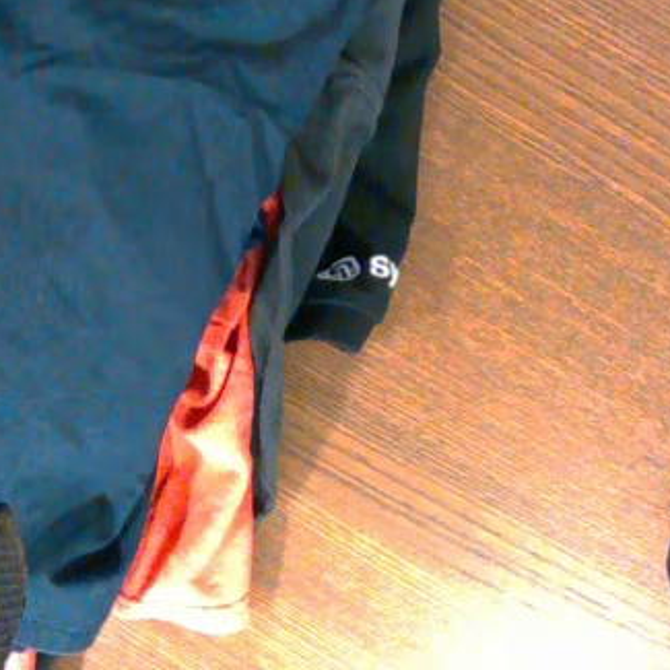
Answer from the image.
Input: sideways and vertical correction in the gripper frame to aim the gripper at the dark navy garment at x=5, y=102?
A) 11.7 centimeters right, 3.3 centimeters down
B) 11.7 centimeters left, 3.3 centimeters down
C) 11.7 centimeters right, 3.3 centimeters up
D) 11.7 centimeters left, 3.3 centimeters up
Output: D
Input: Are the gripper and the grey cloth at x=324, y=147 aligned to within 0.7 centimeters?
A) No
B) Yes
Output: A
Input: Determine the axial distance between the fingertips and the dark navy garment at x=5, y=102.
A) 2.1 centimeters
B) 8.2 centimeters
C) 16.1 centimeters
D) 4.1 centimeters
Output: C
